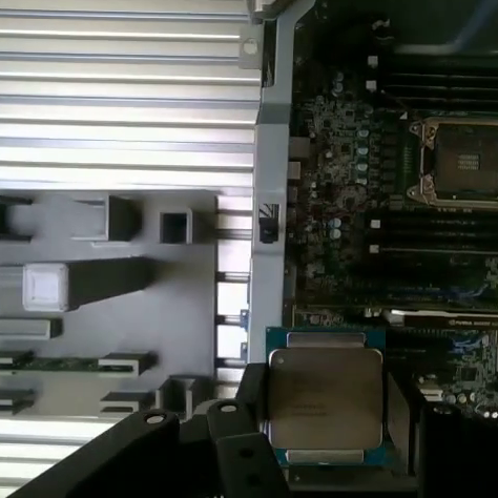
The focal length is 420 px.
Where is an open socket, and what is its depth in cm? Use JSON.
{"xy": [469, 163], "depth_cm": 35.1}
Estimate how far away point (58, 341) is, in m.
0.378
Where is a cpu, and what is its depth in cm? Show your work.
Position in the image: (325, 397)
Edges: (326, 327), (326, 463)
Apparent size = 463 - 327 = 136 px
Actual size: about 5.0 cm
Distance from the camera = focal length * actual size / apparent size = 420 * 5.0 / 136 = 15.4 cm
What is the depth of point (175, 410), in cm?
35.6
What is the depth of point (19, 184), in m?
0.386
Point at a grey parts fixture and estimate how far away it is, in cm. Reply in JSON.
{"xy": [84, 298], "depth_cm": 26.1}
